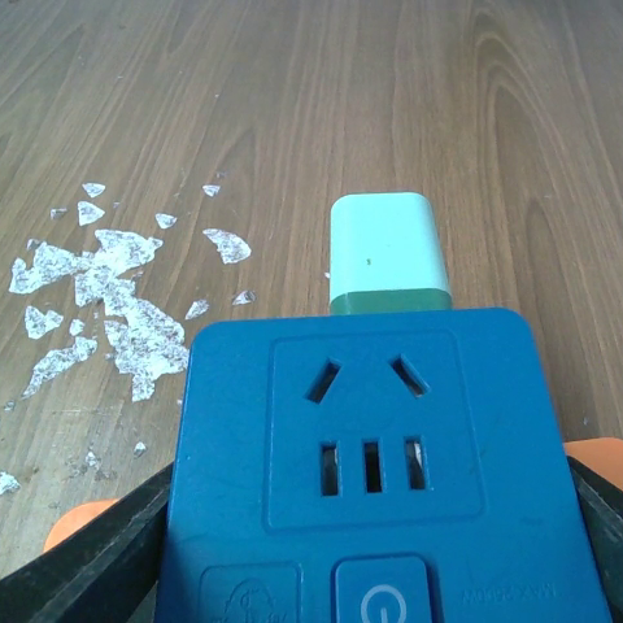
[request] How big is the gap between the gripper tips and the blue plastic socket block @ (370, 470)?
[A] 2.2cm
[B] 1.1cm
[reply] [A]
